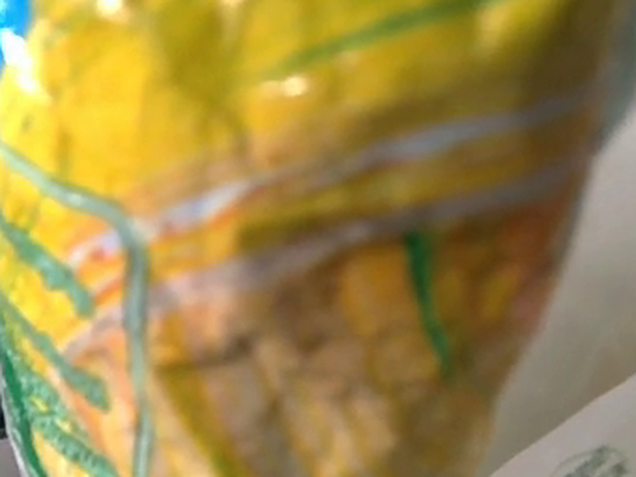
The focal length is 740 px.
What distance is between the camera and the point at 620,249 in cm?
42.7

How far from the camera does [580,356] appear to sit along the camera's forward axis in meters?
0.448

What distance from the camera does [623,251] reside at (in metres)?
0.427

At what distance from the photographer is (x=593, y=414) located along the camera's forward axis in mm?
256

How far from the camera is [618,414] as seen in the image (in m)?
0.261
